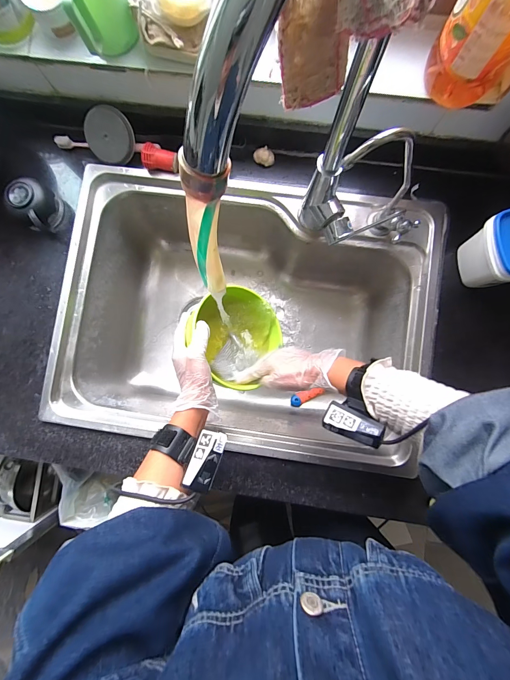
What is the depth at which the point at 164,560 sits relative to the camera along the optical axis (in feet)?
0.892

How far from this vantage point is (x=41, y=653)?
21.8 cm

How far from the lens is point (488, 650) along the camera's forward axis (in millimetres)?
154

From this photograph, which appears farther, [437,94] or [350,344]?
[350,344]

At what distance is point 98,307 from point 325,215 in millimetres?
428

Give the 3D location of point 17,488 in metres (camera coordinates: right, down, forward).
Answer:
(-0.512, 0.320, 0.660)

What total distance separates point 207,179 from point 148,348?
61.0 cm

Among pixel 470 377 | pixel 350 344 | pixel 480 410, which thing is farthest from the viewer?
pixel 350 344

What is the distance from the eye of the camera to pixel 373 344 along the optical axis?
631 millimetres

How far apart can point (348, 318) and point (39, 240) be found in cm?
61.8

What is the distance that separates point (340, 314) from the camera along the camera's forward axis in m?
0.698

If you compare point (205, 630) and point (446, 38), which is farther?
point (446, 38)

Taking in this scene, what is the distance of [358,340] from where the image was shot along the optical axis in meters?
0.672

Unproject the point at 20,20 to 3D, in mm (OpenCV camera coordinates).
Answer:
(-321, -437, 418)

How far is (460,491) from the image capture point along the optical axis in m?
0.252

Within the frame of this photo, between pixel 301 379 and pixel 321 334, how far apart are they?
0.990 ft

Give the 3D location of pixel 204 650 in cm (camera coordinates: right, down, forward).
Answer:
(-3.4, 21.1, 20.6)

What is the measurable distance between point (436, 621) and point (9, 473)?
31.83 inches

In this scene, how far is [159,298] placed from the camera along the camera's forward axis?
0.727 m

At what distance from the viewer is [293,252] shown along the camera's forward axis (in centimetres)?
59.1

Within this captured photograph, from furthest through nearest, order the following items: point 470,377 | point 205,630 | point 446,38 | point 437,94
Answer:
point 470,377 > point 437,94 > point 446,38 > point 205,630

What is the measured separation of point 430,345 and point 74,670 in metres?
0.530

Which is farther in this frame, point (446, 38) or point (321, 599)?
point (446, 38)
